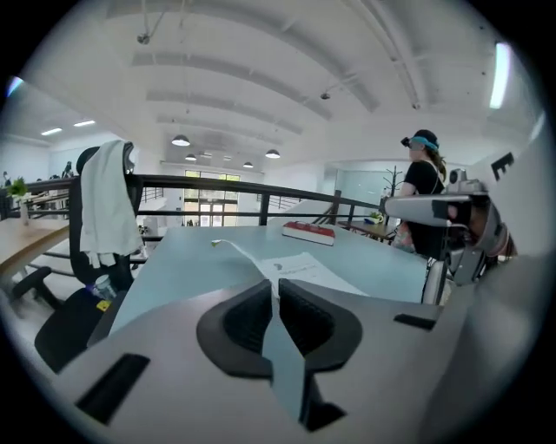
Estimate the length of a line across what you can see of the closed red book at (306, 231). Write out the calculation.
Actual size ~ 27.3 cm
Edge pixels: (283, 226), (335, 238)
Size in the image = sqrt((335 - 283)**2 + (238 - 226)**2) = 53 px
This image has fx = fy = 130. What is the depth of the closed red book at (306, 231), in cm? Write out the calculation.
Depth = focal length * actual size / size in the image = 130 * 27.3 / 53 = 67.0 cm
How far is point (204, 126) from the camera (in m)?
4.03
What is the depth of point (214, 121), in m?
4.08
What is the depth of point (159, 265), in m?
0.28
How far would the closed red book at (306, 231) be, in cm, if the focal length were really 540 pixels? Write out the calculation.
Depth = focal length * actual size / size in the image = 540 * 27.3 / 53 = 278.2 cm
